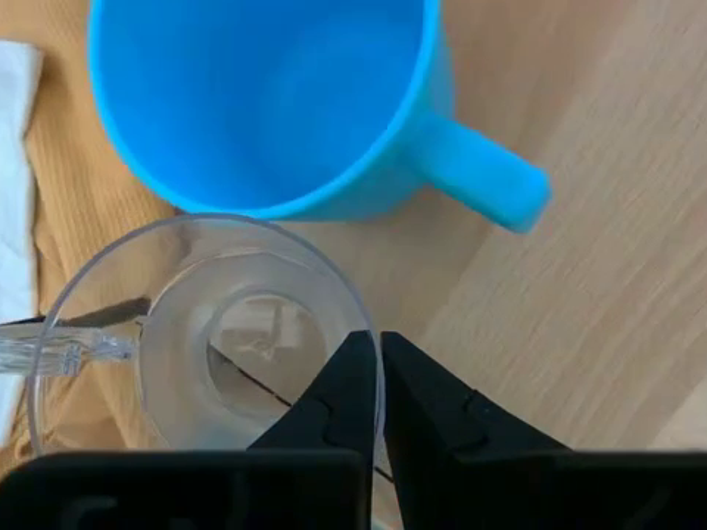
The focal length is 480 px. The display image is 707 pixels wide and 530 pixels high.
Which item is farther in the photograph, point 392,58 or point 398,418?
point 392,58

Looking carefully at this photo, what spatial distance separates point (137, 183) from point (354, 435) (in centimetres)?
22.6

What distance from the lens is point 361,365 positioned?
8.4cm

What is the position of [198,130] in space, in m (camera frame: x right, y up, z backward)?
(-0.048, 0.042, -0.146)

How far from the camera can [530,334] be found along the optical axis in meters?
0.183

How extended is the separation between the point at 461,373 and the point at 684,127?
11.7cm

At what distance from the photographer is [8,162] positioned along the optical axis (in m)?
0.255

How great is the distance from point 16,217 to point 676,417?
13.00 inches

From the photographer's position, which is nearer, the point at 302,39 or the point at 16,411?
the point at 302,39

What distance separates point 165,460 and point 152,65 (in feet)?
0.413

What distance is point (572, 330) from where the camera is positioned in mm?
178

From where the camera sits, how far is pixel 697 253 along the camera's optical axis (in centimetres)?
16.6

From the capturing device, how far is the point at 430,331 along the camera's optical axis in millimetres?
194

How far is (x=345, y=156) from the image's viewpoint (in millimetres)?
188

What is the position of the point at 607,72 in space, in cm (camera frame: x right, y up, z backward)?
(9.0, 6.8, -17.0)

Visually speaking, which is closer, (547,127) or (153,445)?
(153,445)

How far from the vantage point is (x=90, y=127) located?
9.76 inches

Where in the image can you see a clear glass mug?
(209, 370)
